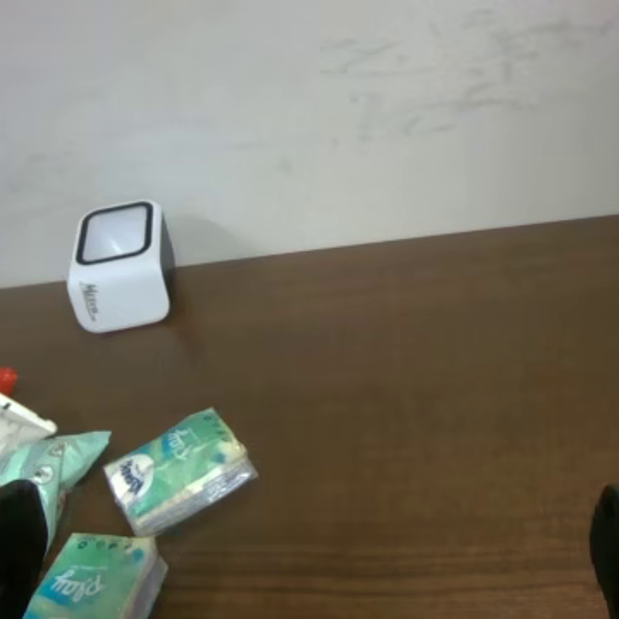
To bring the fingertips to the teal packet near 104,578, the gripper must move 3.9 in to the left, 6.0 in down and 4.4 in forward.
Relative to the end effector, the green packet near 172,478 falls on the left.
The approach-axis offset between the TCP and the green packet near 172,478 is 6.8 in.
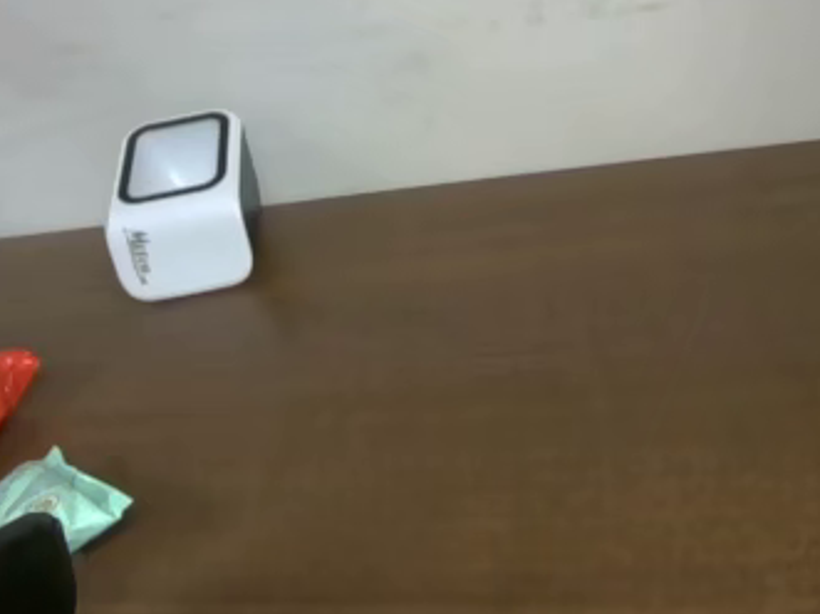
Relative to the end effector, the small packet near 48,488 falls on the left.
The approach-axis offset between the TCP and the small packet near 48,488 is 7.4 in.
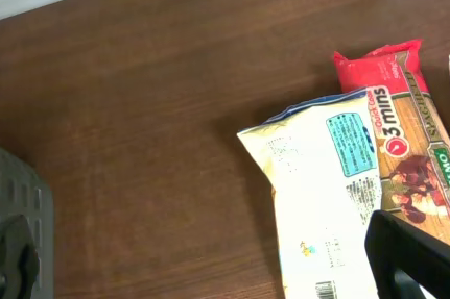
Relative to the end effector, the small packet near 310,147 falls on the right.
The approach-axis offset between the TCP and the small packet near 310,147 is 8.2 in.
